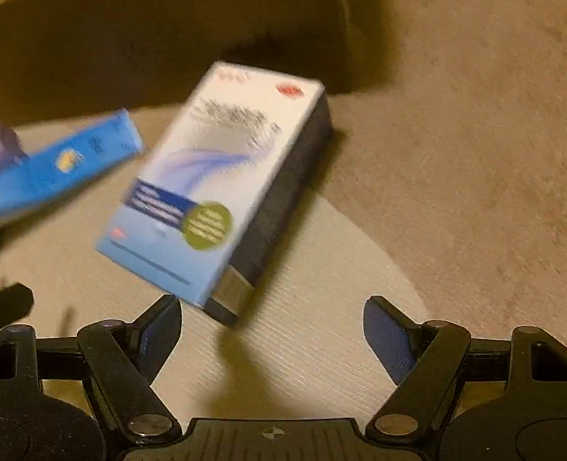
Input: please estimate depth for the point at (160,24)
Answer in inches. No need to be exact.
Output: 8 inches
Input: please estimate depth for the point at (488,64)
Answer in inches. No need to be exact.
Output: 9 inches
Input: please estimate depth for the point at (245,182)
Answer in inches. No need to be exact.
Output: 7 inches
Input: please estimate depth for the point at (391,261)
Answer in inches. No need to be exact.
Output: 8 inches
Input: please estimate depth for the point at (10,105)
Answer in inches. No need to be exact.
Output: 11 inches
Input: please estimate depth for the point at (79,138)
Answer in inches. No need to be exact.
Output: 10 inches
